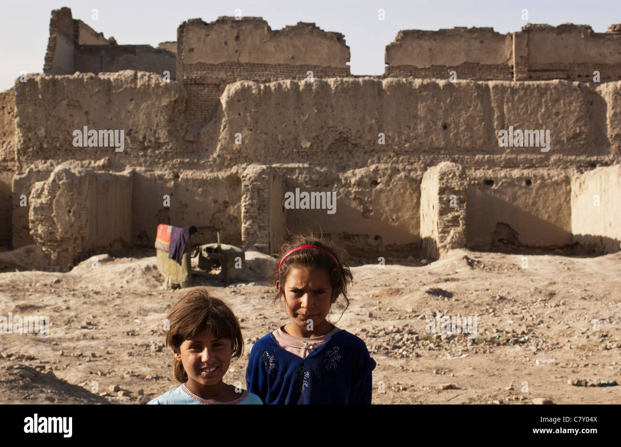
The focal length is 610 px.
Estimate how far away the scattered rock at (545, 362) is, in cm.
601.2
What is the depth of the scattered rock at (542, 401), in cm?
459.0
